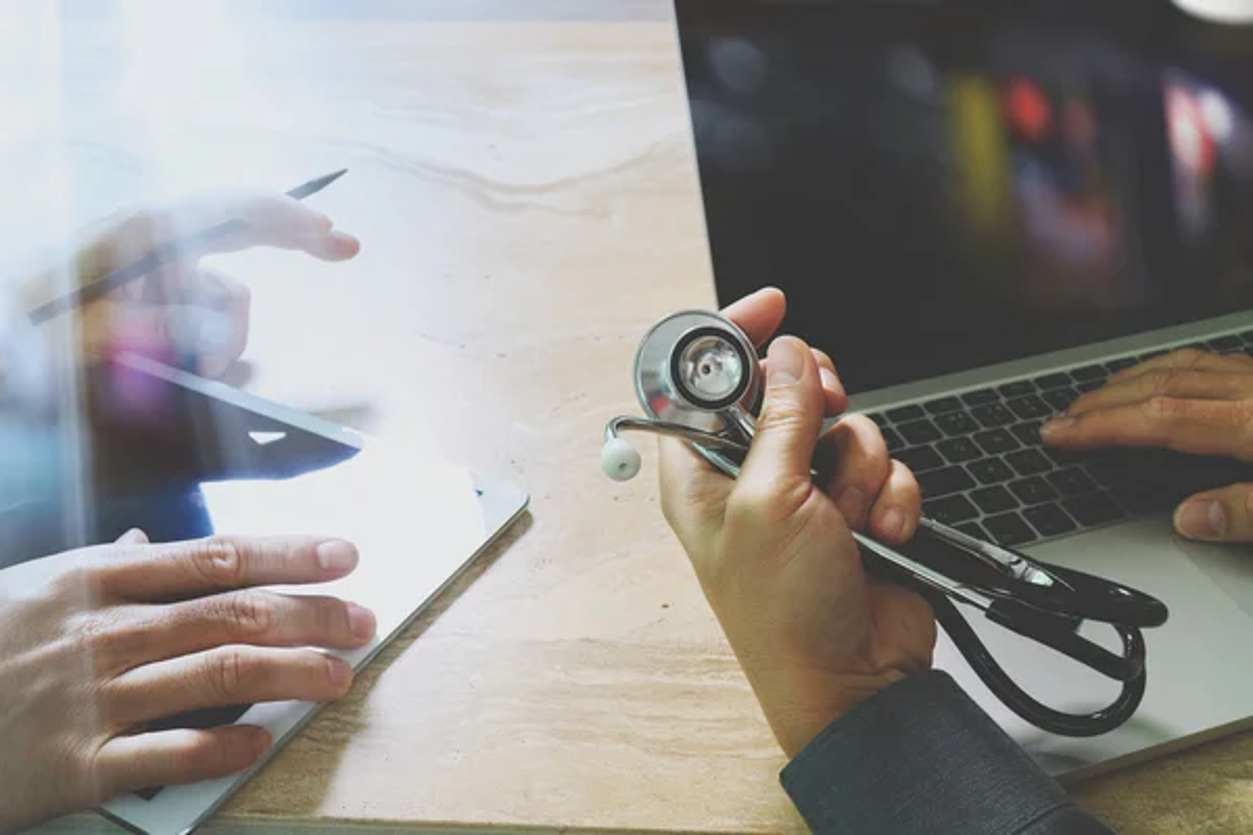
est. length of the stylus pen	0.180 m.
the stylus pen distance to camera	0.996 m.
